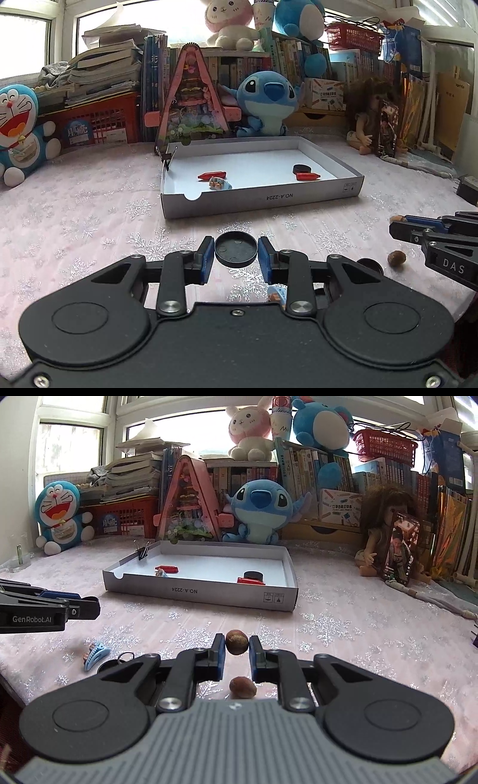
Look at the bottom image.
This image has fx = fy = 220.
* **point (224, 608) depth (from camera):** 0.30 m
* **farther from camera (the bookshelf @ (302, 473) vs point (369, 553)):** The bookshelf @ (302, 473)
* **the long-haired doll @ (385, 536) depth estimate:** 0.44 m
